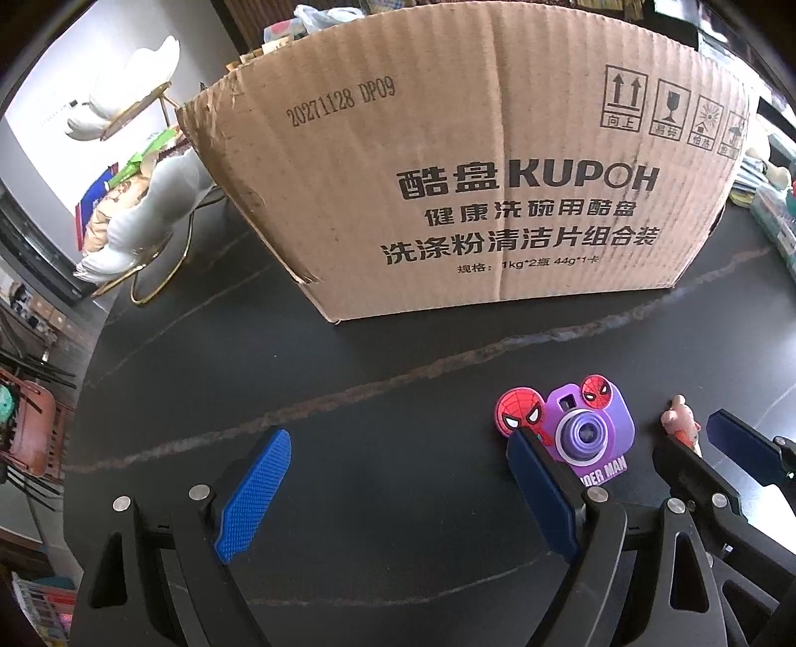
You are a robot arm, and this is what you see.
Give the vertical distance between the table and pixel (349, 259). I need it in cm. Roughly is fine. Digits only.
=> 6
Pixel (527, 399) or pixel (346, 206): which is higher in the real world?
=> pixel (346, 206)
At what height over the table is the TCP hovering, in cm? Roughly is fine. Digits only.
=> 2
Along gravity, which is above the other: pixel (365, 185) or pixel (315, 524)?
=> pixel (365, 185)
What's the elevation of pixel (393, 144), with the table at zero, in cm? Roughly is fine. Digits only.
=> 11
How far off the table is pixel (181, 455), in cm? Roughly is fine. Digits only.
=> 0
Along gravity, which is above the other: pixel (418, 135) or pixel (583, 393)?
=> pixel (418, 135)
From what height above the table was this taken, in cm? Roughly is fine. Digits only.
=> 15
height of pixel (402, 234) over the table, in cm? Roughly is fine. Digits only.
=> 7
